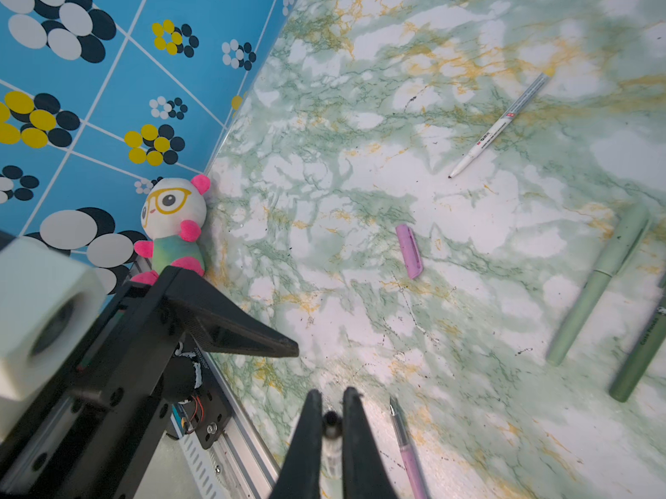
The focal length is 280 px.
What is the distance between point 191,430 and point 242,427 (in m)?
0.092

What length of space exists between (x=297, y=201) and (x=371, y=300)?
17.8 centimetres

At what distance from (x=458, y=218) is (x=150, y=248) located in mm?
477

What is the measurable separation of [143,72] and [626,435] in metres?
0.718

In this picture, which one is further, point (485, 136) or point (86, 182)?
point (86, 182)

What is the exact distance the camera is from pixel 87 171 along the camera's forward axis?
47.8cm

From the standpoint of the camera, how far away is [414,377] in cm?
29.5

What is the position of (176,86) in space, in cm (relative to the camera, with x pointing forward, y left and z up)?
(50.5, 28.7, 28.1)

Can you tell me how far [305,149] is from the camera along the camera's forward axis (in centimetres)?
42.6

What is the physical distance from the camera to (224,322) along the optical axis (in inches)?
6.31

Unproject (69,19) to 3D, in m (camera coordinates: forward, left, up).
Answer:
(0.380, 0.367, 0.299)

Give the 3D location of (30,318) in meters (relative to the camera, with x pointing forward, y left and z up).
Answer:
(0.079, 0.085, -0.018)

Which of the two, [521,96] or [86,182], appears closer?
[521,96]

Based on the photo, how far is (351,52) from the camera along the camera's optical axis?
0.415m

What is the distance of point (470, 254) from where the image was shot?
28.9cm

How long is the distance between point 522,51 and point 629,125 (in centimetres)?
12.3

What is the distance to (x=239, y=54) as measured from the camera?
1.805ft

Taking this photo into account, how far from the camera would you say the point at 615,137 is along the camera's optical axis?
248mm

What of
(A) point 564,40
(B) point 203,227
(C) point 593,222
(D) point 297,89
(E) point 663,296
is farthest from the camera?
(B) point 203,227

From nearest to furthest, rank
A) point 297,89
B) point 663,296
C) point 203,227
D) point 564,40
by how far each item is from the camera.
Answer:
point 663,296 < point 564,40 < point 297,89 < point 203,227

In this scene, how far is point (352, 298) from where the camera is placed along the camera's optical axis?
34.5 centimetres

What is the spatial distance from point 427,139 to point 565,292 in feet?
0.653

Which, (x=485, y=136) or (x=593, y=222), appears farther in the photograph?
(x=485, y=136)
